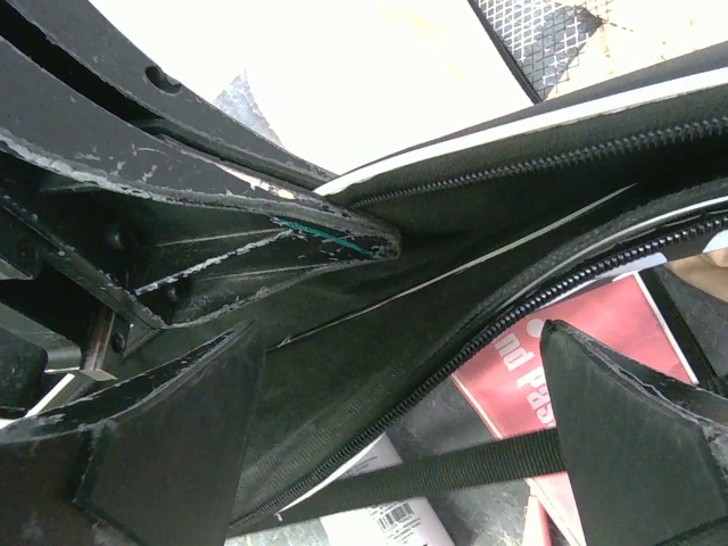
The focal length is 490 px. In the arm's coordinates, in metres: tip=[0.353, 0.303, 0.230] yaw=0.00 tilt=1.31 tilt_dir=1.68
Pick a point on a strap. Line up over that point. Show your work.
Strap: pixel (519, 457)
Spot straight below the gripper: (520, 408)
Error right in the image: about -0.004 m
Error up in the image: about -0.029 m
Image right, in the arm's axes = (cos(yaw), sin(yaw)) = (cos(0.00), sin(0.00)) = (1.000, 0.000)
Image up, in the arm's axes = (-sin(yaw), cos(yaw)) = (0.000, 1.000)
Move = error right * image right + error up * image up = -0.004 * (1.000, 0.000) + (-0.029) * (0.000, 1.000) = (-0.004, -0.029) m
New position = tip + move = (0.353, 0.303) + (-0.004, -0.029) = (0.349, 0.274) m
Length of the move = sqrt((-0.004)^2 + (-0.029)^2) = 0.029 m
Lined up before the move (within 0.02 m)? 0.029 >= 0.02, so no
